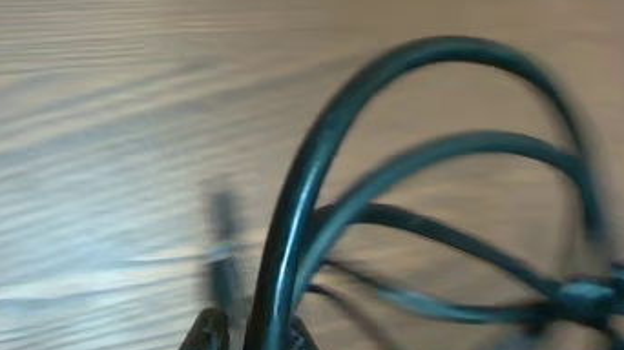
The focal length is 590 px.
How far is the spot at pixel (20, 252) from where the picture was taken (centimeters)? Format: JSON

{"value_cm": 30.7}

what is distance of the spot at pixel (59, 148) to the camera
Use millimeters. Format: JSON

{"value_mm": 332}

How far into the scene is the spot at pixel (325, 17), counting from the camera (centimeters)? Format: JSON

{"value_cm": 46.2}

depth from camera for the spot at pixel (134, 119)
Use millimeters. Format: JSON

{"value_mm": 360}

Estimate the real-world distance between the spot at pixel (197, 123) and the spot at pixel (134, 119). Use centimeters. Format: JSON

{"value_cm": 4.2}

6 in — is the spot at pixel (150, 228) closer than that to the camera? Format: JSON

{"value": false}

